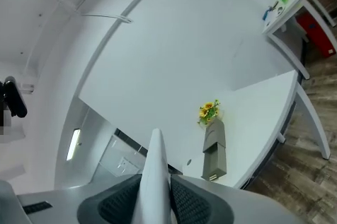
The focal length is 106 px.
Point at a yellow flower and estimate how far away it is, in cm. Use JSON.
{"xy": [208, 112], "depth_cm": 74.4}
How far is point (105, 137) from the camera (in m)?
3.378
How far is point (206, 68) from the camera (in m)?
0.827
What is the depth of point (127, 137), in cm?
363.0
